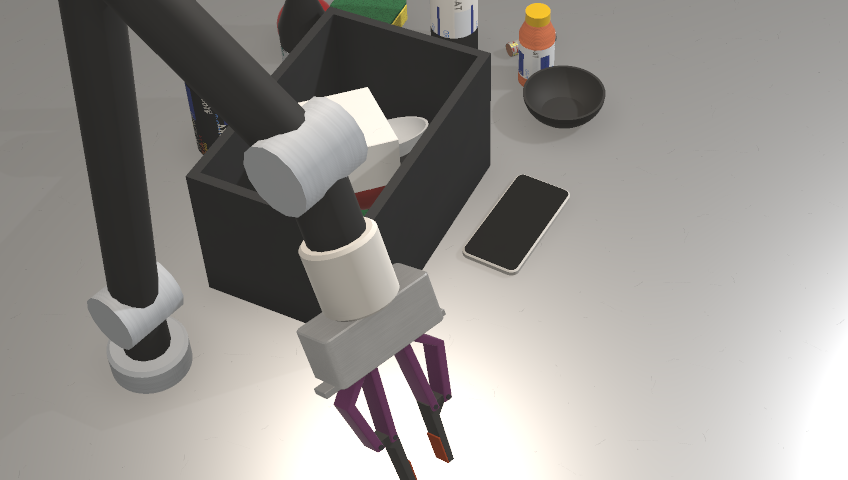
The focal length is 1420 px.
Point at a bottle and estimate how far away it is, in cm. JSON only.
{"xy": [535, 42], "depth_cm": 169.4}
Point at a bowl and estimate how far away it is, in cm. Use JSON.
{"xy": [563, 96], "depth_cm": 173.3}
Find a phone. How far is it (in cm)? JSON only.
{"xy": [516, 224], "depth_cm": 158.4}
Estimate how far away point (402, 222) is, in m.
1.45
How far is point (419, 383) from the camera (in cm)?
116.7
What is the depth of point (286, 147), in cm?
103.4
